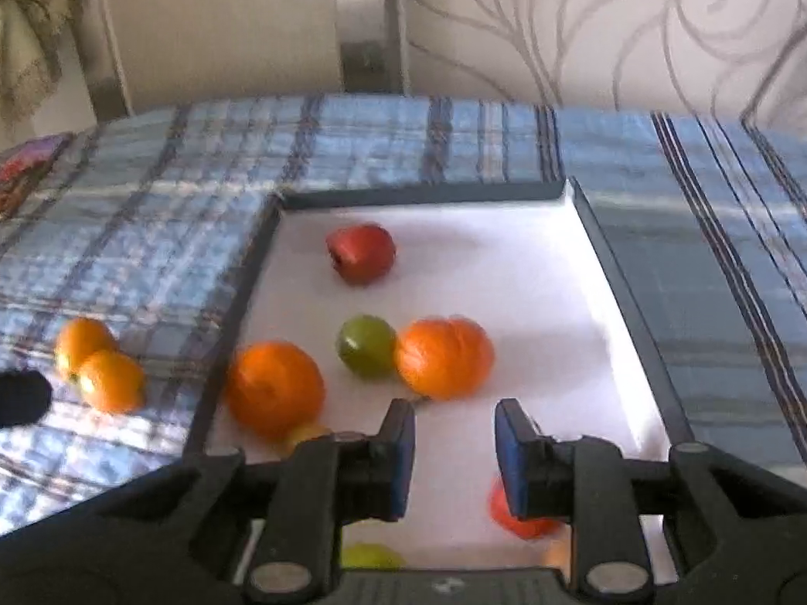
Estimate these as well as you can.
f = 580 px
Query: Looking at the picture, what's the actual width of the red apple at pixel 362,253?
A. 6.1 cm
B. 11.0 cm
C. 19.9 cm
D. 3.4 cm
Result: D. 3.4 cm
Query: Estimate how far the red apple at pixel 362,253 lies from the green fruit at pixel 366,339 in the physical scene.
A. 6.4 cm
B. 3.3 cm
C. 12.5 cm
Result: A. 6.4 cm
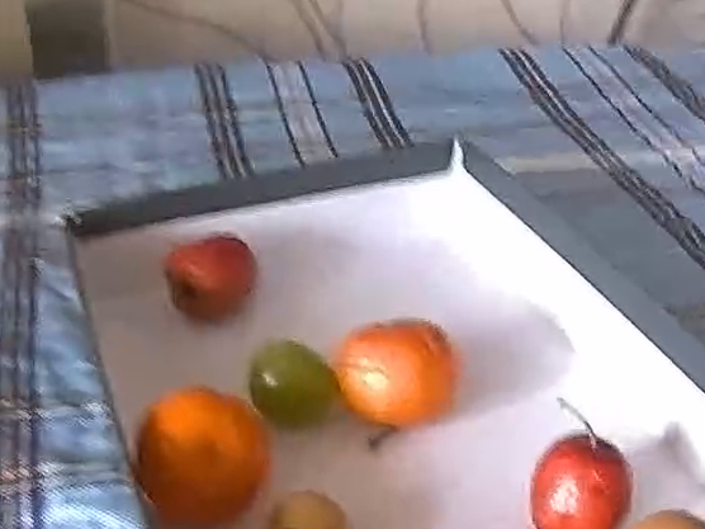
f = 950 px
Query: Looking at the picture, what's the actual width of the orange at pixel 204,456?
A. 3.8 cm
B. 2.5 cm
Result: A. 3.8 cm
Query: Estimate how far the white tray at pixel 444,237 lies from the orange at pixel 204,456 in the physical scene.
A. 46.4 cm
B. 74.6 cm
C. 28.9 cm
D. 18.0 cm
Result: D. 18.0 cm
